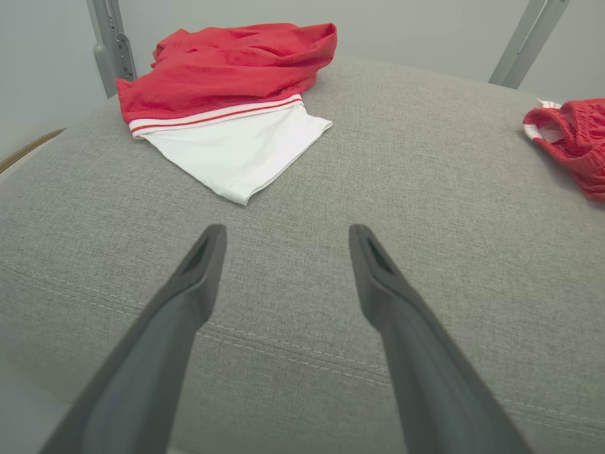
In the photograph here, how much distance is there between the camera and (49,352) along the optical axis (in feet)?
0.676

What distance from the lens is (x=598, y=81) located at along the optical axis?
2.371 ft

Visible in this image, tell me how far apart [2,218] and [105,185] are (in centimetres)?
7.9

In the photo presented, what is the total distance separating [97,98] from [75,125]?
563 mm

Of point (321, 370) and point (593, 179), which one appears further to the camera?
point (593, 179)

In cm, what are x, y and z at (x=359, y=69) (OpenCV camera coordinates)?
(7.8, -21.7, 42.1)

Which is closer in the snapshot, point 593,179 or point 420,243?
point 420,243

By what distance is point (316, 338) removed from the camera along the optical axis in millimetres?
191

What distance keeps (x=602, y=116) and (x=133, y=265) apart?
40.4 centimetres

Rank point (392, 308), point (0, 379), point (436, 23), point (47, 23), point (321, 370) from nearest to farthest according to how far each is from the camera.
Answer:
point (392, 308) < point (321, 370) < point (0, 379) < point (47, 23) < point (436, 23)

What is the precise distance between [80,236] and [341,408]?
0.677 ft

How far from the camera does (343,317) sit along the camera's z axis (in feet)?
0.639

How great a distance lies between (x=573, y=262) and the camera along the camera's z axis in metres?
0.231

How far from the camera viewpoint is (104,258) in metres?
0.195

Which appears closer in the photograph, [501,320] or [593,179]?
[501,320]

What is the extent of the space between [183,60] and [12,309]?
24.9 cm

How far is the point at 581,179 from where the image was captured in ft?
0.914

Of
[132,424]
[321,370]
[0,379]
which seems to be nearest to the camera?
[132,424]

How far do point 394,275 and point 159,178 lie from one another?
20.7 centimetres

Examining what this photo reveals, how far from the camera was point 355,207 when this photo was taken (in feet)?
0.776

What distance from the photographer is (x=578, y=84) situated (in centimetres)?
73.5

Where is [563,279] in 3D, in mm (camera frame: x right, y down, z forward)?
(180, 36, 222)

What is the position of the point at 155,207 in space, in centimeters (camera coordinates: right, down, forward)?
(-10.7, -1.4, 21.6)
